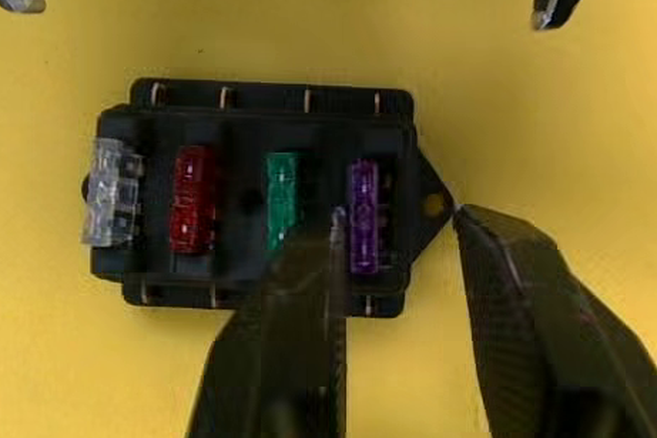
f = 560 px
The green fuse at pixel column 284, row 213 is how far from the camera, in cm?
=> About 11.3 cm.
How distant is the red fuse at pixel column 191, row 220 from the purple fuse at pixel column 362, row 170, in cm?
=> 3.5 cm or so.
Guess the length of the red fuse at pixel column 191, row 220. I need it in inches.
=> Around 0.8 in long.
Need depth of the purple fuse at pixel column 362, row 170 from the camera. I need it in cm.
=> Approximately 11.2 cm.
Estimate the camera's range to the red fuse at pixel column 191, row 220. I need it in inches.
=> 4.4 in.
